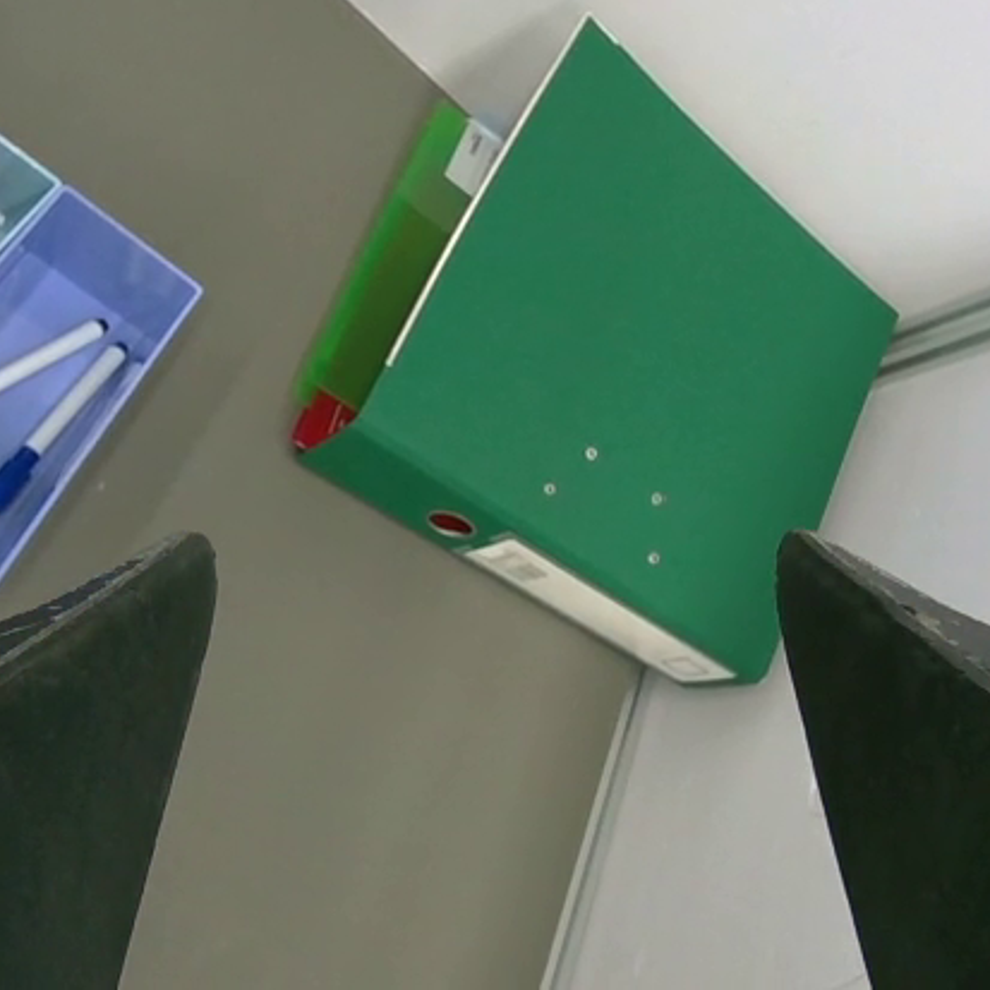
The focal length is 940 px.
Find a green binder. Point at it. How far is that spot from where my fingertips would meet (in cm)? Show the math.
Where the fingertips would meet: pixel (493, 550), depth ≈ 14.9 cm
Green binder: pixel (638, 367), depth ≈ 55.5 cm
Forward = object depth - fingertip depth = 55.5 - 14.9 = 40.6 cm
Right of the fingertips ≈ 7.5 cm
Down from the fingertips ≈ -5.3 cm
Total distance = √(forward² + right² + down²) = √(40.6² + 7.5² + (-5.3)²) = 41.6 cm
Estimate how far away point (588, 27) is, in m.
0.545
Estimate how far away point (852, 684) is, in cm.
11.7
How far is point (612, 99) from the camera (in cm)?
55.4
